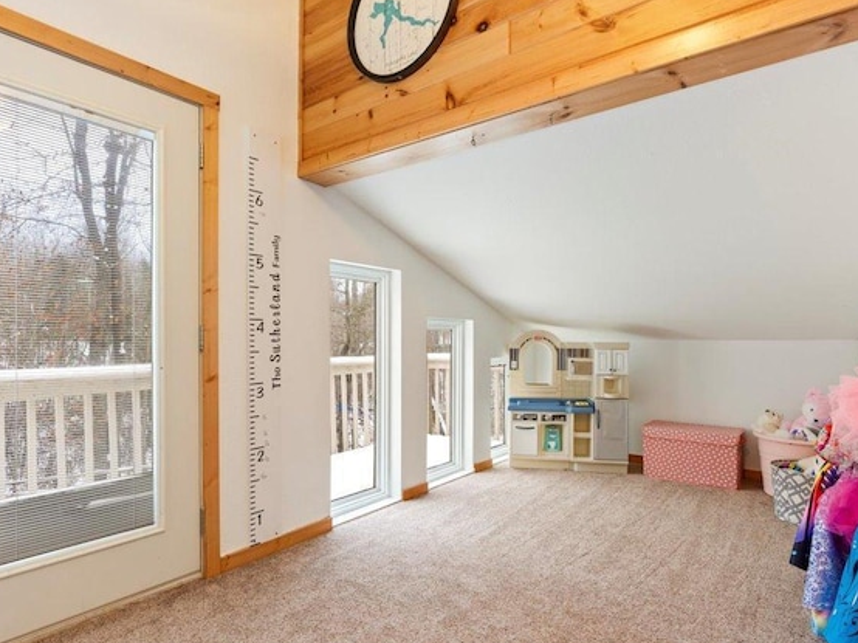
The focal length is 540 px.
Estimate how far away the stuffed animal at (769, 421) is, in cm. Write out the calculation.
Edges: (753, 424), (783, 424)
Real span ≈ 18.7 cm
Apparent span = 783 − 753 = 30 px
Distance = focal length × real span ÷ apparent span = 540 × 18.7 ÷ 30 = 336.6 cm
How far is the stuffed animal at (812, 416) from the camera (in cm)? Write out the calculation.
Edges: (824, 391), (801, 440)
Real span ≈ 32.4 cm
Apparent span = √((824 − 801)² + (440 − 391)²) = 54 px
Distance = focal length × real span ÷ apparent span = 540 × 32.4 ÷ 54 = 324.0 cm
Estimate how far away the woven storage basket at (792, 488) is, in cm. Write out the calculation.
Edges: (792, 460), (792, 525)
Real span ≈ 34.5 cm
Apparent span = 525 − 460 = 65 px
Distance = focal length × real span ÷ apparent span = 540 × 34.5 ÷ 65 = 286.6 cm
